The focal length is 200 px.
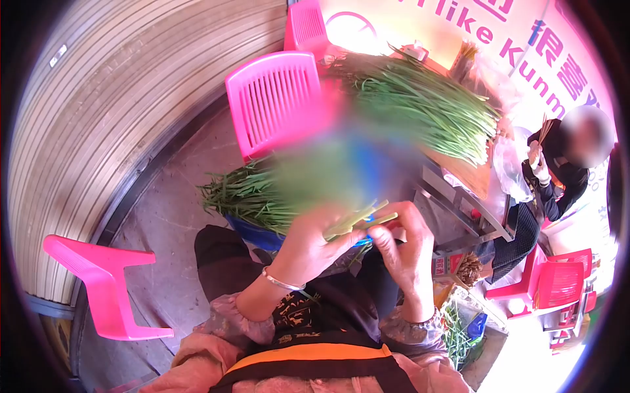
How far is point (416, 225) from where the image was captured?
0.672ft

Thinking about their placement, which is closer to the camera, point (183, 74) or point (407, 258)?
point (407, 258)

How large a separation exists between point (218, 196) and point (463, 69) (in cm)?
116.8

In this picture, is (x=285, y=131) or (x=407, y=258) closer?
(x=407, y=258)

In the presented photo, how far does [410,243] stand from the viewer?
0.208m

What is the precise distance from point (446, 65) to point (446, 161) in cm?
75.9

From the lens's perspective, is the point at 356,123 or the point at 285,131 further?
the point at 285,131

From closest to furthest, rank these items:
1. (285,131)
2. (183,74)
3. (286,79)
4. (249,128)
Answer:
1. (286,79)
2. (249,128)
3. (285,131)
4. (183,74)

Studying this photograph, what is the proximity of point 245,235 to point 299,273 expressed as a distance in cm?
34.7

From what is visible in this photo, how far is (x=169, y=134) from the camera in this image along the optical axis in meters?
0.867

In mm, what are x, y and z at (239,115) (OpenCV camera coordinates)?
(-211, -221, 506)

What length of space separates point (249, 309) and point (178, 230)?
0.853 metres

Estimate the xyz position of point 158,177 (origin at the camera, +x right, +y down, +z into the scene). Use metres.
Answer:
(-0.900, -0.095, 0.902)

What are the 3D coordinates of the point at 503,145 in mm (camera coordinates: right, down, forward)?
(714, -186, 492)

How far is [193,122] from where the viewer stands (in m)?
1.032

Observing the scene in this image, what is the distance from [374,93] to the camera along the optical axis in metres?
0.509

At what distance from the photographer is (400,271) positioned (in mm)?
213

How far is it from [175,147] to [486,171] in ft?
4.864

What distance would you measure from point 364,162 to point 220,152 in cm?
83.2

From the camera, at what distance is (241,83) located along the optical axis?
44.0 centimetres

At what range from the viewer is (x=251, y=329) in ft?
0.697

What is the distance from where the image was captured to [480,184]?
0.451 metres

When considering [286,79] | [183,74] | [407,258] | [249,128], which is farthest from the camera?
[183,74]
